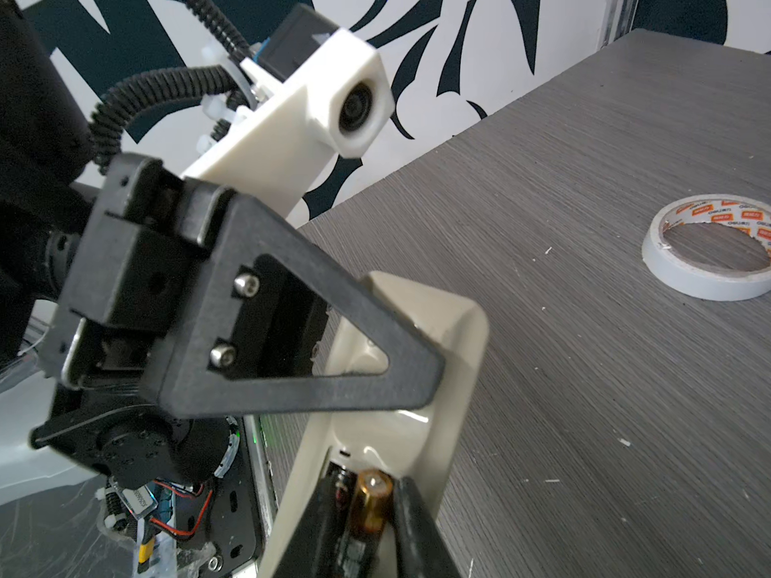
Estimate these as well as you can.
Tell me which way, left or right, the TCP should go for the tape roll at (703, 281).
To bring the tool in line with the tape roll, nudge it right.
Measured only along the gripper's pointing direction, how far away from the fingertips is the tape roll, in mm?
Counting only the direction the gripper points, the tape roll is ahead of the jaw tips by 179 millimeters.
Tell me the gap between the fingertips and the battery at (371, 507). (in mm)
Distance from the claw tips to the battery at (371, 507) is estimated at 9 millimeters.
